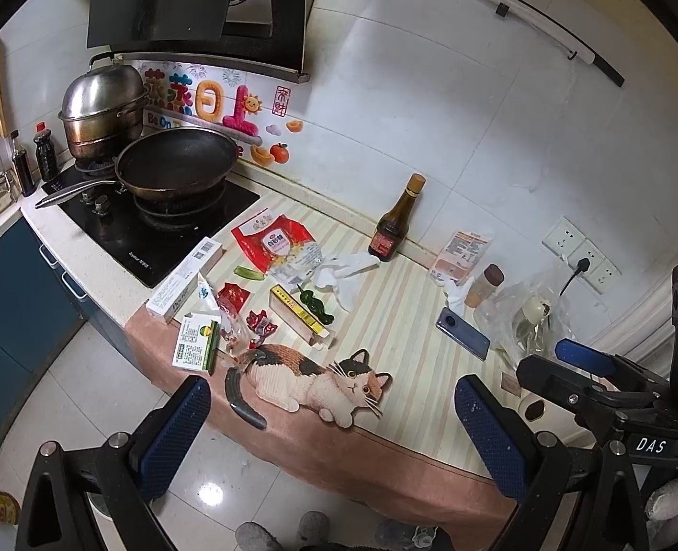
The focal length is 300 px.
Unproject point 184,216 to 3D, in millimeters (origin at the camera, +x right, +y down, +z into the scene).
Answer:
(-359, -142, 606)

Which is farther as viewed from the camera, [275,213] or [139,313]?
[275,213]

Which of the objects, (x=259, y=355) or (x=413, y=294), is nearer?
(x=259, y=355)

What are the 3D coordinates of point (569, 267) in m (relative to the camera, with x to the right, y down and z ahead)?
(0.616, -0.030, 0.607)

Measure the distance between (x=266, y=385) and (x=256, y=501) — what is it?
819mm

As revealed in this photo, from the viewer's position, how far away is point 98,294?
0.463 m

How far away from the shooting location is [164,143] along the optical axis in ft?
2.111

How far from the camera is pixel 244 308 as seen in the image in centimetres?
55.9

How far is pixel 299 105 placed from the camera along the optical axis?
650mm

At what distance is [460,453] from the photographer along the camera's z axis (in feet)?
1.551

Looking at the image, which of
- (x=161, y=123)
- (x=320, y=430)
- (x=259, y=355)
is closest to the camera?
(x=320, y=430)

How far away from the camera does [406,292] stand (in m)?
0.722

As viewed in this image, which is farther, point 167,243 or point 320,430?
point 167,243

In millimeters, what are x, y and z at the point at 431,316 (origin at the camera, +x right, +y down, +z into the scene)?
(228, 99, 696)

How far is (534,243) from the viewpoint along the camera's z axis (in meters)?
0.627

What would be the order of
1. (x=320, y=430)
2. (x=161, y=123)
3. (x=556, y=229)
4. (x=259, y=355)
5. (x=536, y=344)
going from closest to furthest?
1. (x=320, y=430)
2. (x=259, y=355)
3. (x=556, y=229)
4. (x=536, y=344)
5. (x=161, y=123)

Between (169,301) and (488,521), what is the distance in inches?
31.45

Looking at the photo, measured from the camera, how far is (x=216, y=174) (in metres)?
0.632

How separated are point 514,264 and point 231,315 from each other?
2.301 ft

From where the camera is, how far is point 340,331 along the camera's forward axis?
590 mm

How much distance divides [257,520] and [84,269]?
1.052 meters

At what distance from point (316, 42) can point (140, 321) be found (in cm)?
71.2

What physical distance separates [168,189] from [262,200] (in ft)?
1.008
